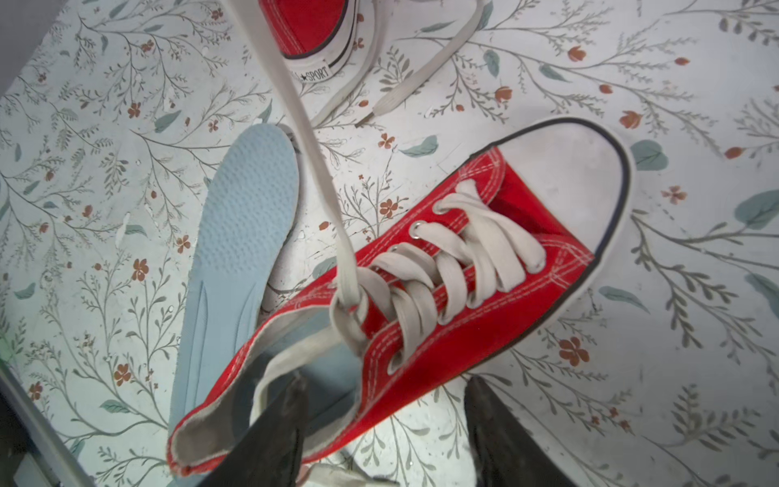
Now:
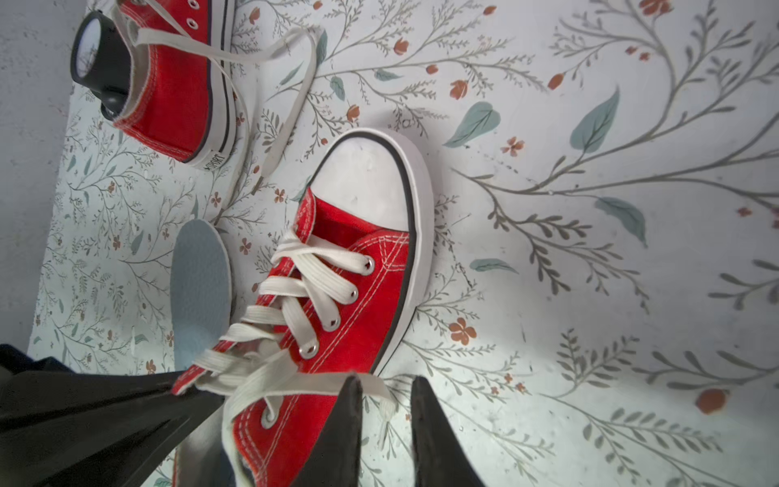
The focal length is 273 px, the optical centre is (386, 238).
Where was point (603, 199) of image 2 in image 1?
[754, 275]
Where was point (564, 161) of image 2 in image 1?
[723, 227]
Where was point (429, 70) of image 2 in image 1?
[602, 88]
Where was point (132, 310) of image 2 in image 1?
[134, 193]
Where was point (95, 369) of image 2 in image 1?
[49, 243]
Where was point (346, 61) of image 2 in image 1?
[509, 41]
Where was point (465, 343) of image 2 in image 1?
[574, 364]
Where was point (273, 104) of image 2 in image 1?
[405, 46]
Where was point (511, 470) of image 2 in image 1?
out of view
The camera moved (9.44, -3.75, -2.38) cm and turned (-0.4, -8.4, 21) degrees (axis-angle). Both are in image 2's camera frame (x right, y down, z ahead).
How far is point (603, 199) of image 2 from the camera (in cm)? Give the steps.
Match in image 1: (754, 275)
Lens distortion: small
Corrected for the turn = (754, 275) rotated by (0.4, 8.4, -21) degrees = (880, 105)
Shift in x = 880 - 603 = 277 px
Pixels from centre = 880 - 386 = 494 px
Depth = (focal length * move right - pixels from centre * move ahead) / shift = (273 * 9.44 - 494 * (-2.38)) / 277 = (2577.12 - (-1175.72)) / 277 = 3752.84 / 277 = 13.5 cm
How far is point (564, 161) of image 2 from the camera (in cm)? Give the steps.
Match in image 1: (723, 227)
Lens distortion: small
Corrected for the turn = (723, 227) rotated by (0.4, 8.4, -21) degrees = (812, 66)
Shift in x = 812 - 564 = 248 px
Pixels from centre = 812 - 386 = 426 px
Depth = (focal length * move right - pixels from centre * move ahead) / shift = (273 * 9.44 - 426 * (-2.38)) / 248 = (2577.12 - (-1013.88)) / 248 = 3591 / 248 = 14.5 cm
